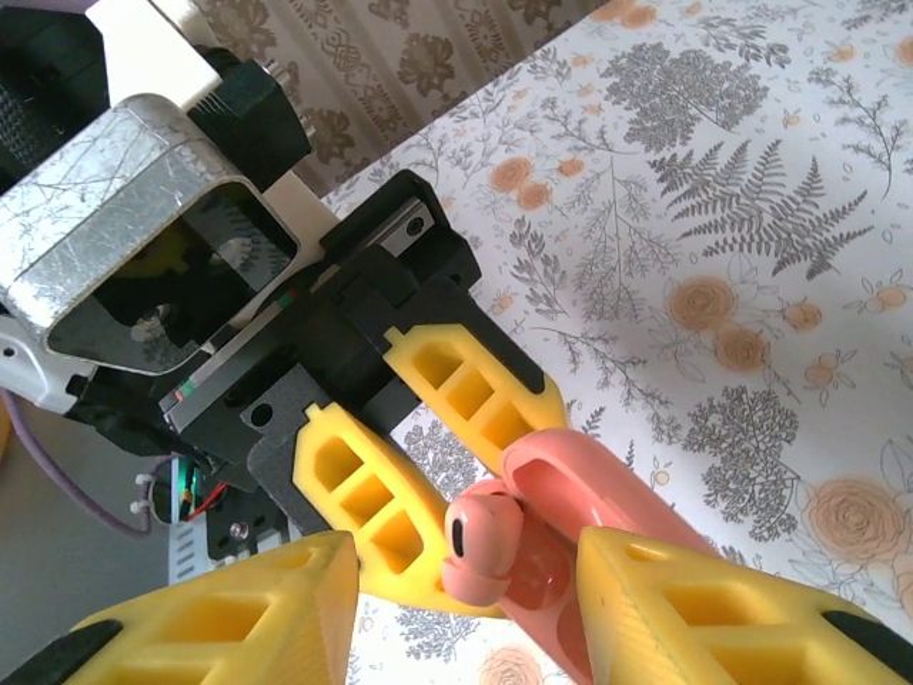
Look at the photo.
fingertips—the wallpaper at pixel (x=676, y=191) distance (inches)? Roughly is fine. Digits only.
15

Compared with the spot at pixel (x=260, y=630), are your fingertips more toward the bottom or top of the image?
top

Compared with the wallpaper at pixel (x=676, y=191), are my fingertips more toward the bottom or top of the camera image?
bottom

